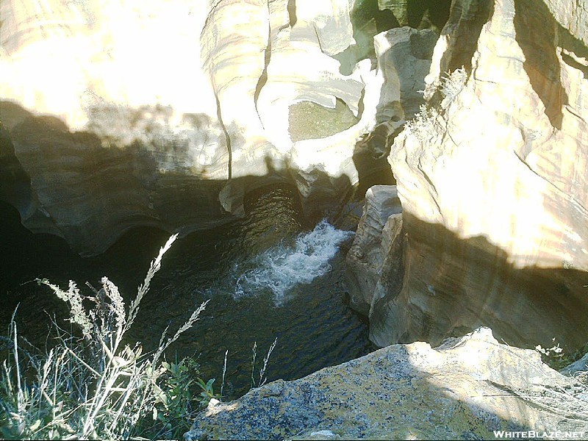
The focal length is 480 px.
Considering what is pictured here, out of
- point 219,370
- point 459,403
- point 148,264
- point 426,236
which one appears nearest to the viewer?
point 459,403

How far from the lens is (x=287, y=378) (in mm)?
8469

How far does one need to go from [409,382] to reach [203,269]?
328 inches

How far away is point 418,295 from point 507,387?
4.31m

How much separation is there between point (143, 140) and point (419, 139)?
6494 mm

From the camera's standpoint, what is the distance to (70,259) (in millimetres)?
11312

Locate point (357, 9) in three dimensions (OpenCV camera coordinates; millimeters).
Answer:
(2132, -7060, 16125)

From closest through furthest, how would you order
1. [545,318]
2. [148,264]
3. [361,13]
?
[545,318]
[148,264]
[361,13]

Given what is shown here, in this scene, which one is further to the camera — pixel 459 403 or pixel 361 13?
pixel 361 13

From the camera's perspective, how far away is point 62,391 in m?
3.31

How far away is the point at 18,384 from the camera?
2416mm

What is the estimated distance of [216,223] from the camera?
1225 centimetres

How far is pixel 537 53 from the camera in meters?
5.43

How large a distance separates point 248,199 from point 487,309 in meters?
7.73

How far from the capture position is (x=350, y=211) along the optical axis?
41.4 feet

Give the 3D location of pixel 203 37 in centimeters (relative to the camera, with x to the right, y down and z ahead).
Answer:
(-191, -384, 1011)

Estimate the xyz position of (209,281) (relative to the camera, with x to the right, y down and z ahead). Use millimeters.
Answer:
(-1857, 1354, 10609)

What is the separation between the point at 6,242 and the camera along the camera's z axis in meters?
11.6

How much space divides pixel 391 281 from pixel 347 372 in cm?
560

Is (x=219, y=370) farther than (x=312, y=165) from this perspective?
No

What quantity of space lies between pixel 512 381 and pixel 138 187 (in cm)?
971

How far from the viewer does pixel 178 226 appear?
12070 millimetres
